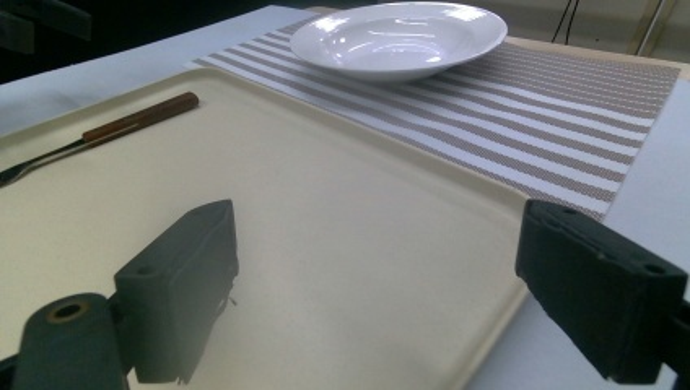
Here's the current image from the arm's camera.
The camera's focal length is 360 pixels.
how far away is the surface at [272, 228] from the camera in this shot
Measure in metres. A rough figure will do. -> 0.20m
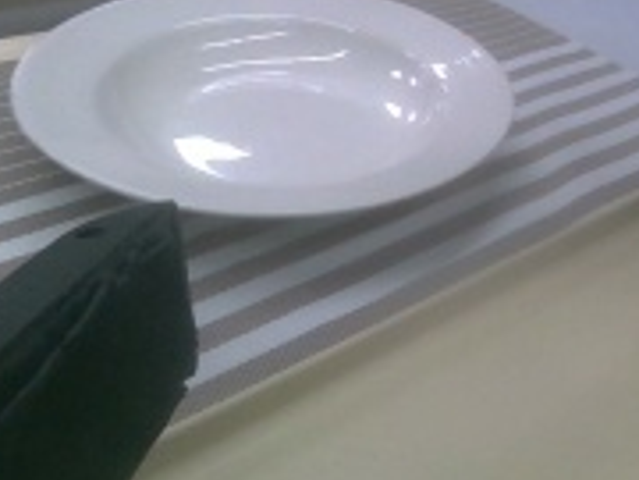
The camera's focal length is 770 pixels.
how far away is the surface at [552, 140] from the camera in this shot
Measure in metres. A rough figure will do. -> 0.38m
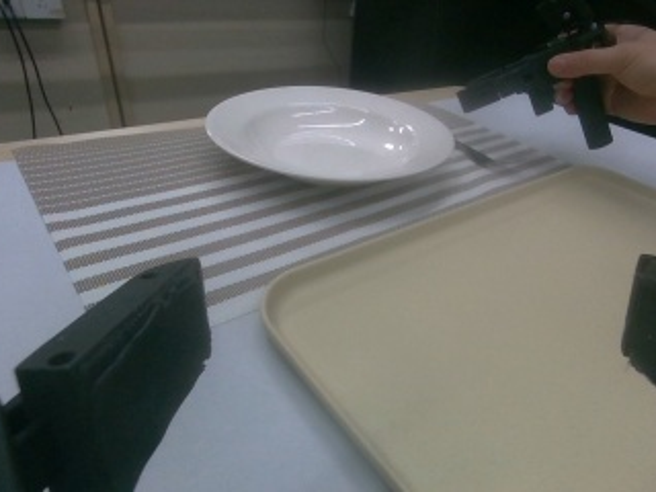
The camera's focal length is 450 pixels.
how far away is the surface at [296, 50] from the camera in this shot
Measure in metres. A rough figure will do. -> 1.66m
